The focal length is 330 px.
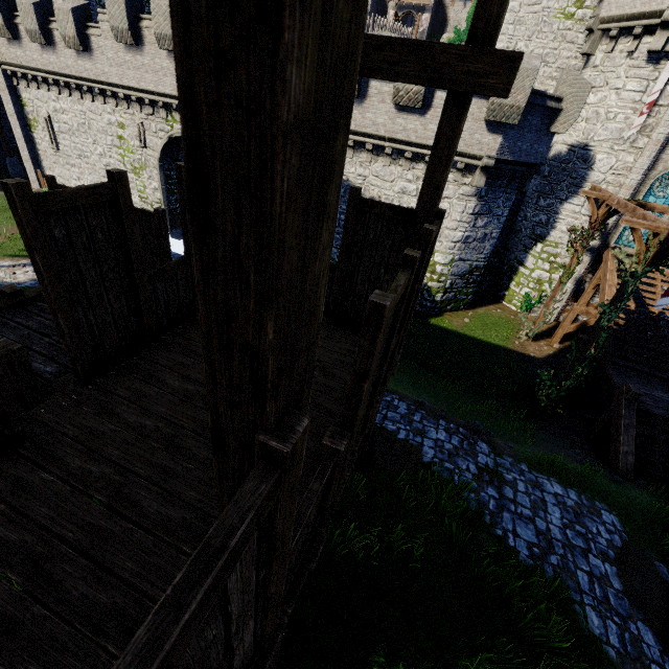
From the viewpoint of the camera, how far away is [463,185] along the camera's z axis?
16078mm

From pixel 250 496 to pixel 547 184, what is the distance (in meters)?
23.8

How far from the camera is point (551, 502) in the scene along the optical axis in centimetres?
730

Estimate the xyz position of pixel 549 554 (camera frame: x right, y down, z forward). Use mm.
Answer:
(3928, 4024, 6117)

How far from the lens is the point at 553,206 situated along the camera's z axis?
19.0 m

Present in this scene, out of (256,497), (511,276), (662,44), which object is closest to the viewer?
(256,497)

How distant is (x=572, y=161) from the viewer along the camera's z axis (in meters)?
17.8

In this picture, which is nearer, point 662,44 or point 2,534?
point 2,534

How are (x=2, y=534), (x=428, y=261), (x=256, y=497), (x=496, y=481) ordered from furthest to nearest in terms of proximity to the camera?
(x=496, y=481)
(x=428, y=261)
(x=2, y=534)
(x=256, y=497)

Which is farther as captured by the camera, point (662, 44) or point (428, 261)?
point (662, 44)

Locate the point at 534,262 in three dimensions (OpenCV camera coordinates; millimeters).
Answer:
(12165, -4351, 20328)

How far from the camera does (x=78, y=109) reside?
73.5 ft

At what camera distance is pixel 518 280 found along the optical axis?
70.2ft

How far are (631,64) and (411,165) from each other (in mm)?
10536

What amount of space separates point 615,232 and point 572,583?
1898 cm

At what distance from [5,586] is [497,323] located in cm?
2161

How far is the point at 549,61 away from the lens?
18203mm

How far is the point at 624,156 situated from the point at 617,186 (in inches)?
54.2

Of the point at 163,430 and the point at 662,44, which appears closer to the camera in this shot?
the point at 163,430

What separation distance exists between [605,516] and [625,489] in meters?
2.09

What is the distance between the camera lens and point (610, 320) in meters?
11.3

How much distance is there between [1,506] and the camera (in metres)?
2.77

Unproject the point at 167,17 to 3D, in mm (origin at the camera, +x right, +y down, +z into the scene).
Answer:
(-8224, -15649, 16500)
